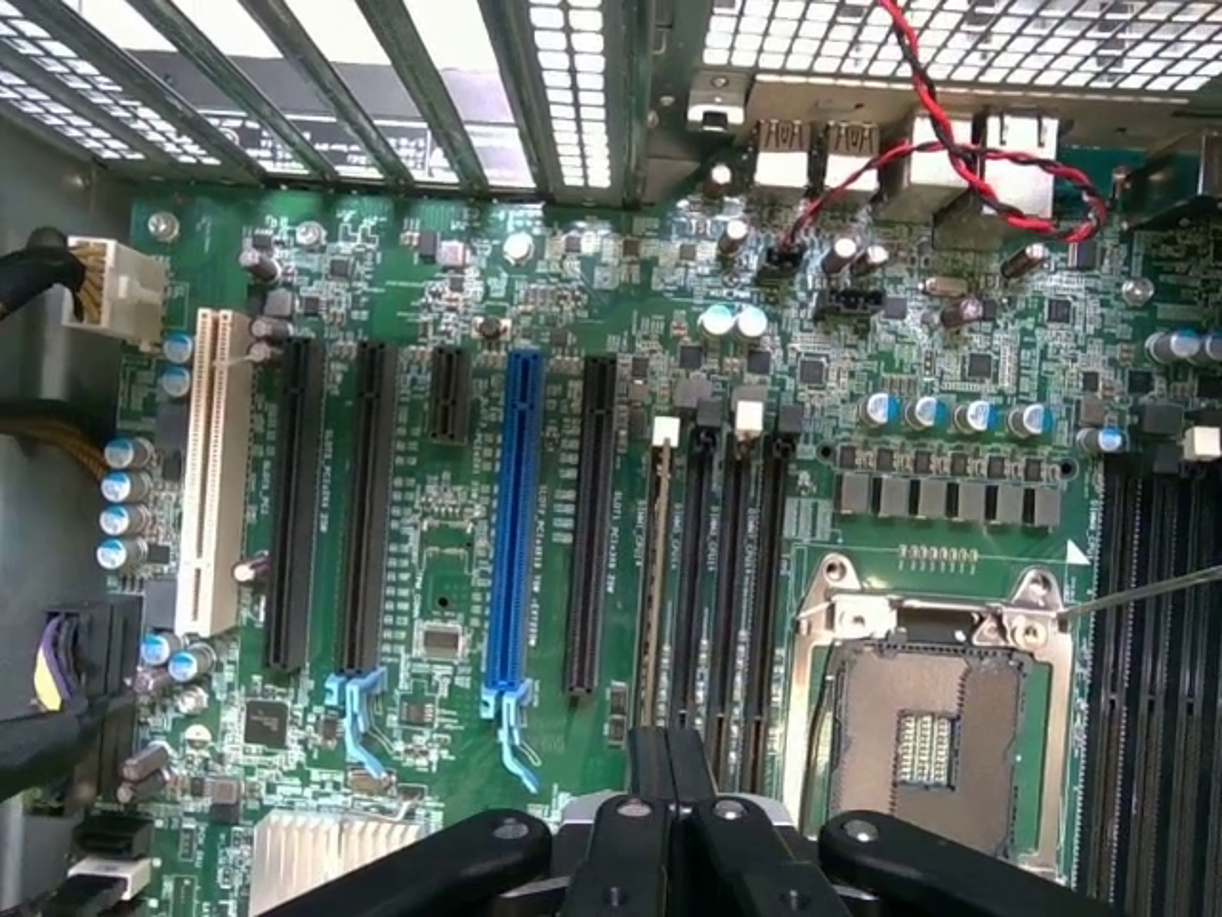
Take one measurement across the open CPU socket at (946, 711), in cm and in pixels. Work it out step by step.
Actual size ≈ 7.6 cm
Edge pixels: (792, 700), (1066, 721)
Apparent size = √((1066 - 792)² + (721 - 700)²) = 275 px
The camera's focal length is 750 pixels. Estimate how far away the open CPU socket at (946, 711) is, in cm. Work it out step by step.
Depth = focal length · actual size / apparent size = 750 · 7.6 / 275 = 20.7 cm
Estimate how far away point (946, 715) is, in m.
0.205
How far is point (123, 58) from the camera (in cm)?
14.7
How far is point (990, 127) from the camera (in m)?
0.177
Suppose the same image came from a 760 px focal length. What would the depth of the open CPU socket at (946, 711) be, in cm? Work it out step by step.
Depth = focal length · actual size / apparent size = 760 · 7.6 / 275 = 21.0 cm
